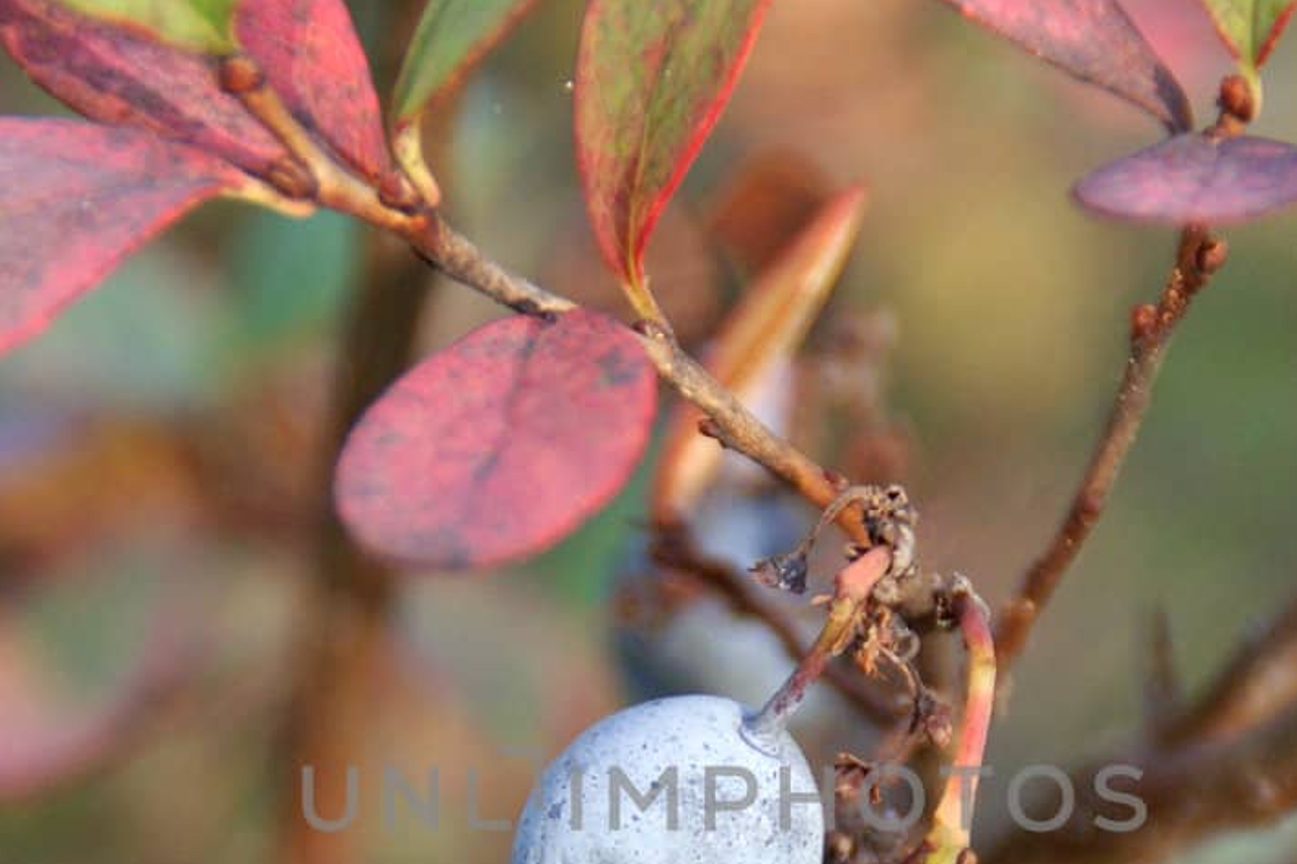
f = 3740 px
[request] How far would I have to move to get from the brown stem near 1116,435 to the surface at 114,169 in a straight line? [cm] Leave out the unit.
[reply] 2.9
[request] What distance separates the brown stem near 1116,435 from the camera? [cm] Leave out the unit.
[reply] 10.8
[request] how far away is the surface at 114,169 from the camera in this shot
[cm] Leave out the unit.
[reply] 10.2
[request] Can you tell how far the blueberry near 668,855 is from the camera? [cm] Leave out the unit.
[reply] 10.6
